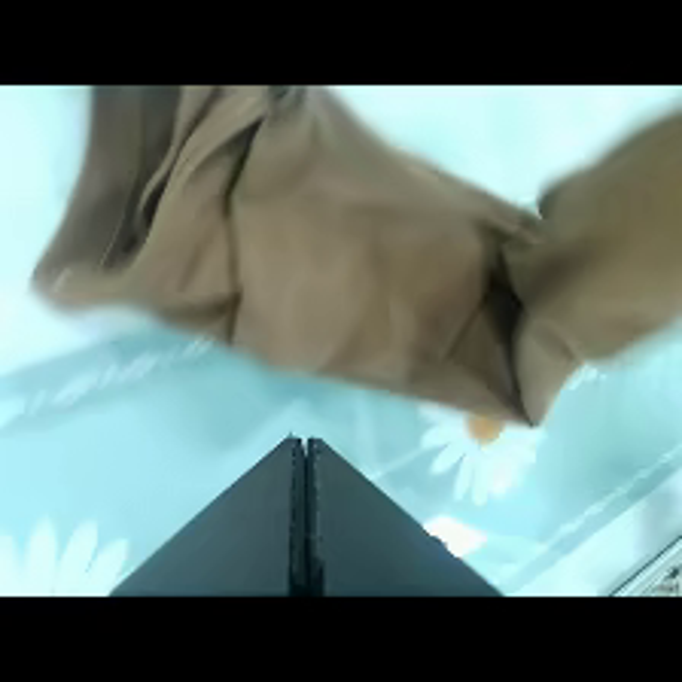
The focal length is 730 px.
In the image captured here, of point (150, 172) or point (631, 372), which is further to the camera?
point (631, 372)

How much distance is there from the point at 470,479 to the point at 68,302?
28.3cm

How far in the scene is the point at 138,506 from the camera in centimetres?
36.4

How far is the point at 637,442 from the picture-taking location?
59.3 centimetres

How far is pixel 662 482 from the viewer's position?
0.612 meters

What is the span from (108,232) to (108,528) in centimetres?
14.4

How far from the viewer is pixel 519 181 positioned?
518 mm

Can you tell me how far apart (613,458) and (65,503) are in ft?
1.379

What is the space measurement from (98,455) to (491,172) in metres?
0.322

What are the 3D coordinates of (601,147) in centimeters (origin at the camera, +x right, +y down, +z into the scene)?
(22.1, -16.0, 57.0)

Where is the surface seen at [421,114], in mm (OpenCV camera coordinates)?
(67, -153, 468)

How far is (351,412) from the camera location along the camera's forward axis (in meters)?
0.436

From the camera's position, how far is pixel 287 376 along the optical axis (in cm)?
41.2

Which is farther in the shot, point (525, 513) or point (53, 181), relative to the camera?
point (525, 513)

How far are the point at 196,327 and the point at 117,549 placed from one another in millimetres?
118

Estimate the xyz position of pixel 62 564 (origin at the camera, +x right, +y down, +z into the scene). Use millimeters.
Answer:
(-120, 100, 343)

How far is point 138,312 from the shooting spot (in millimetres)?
366

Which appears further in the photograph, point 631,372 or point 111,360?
point 631,372

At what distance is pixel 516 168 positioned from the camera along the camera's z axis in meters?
0.516

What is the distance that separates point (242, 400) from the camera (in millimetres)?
396
